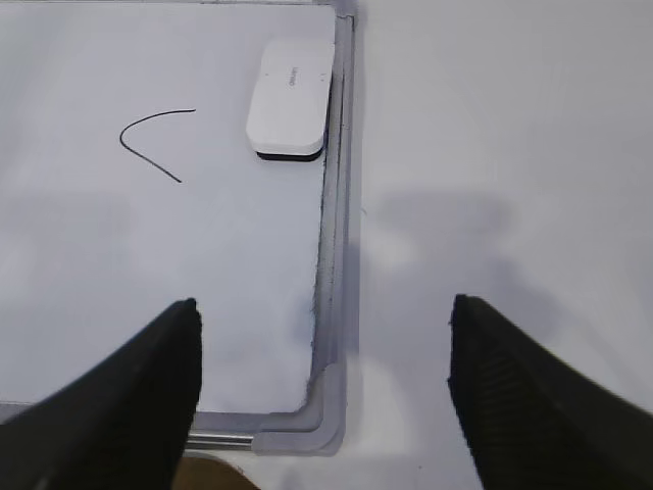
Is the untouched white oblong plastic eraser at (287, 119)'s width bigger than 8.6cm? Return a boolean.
false
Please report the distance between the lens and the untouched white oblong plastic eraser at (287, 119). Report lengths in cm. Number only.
39.7
